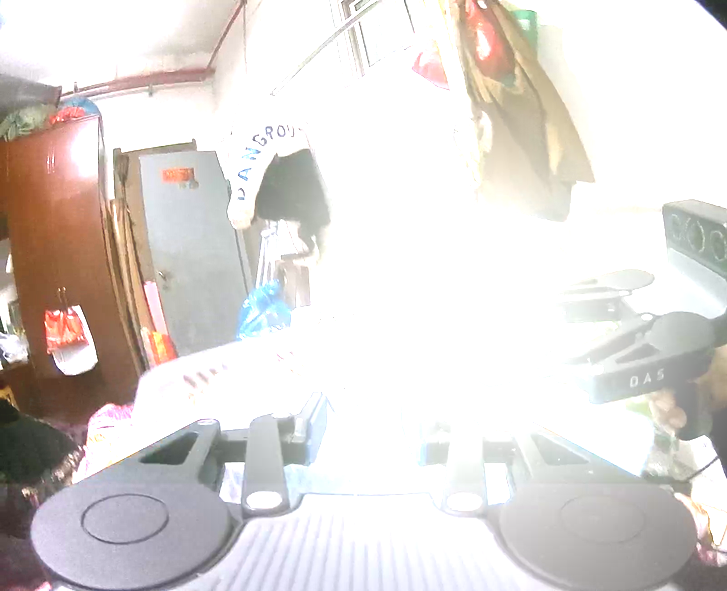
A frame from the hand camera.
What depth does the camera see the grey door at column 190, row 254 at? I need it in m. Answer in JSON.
{"value_m": 2.41}
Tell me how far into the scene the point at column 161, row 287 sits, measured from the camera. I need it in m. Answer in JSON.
{"value_m": 2.28}
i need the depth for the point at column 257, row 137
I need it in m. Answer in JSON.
{"value_m": 1.21}
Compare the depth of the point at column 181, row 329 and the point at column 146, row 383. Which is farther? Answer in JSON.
{"value": "point at column 181, row 329"}
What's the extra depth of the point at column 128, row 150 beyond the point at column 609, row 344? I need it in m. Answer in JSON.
{"value_m": 1.96}
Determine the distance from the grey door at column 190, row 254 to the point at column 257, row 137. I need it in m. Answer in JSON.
{"value_m": 1.54}
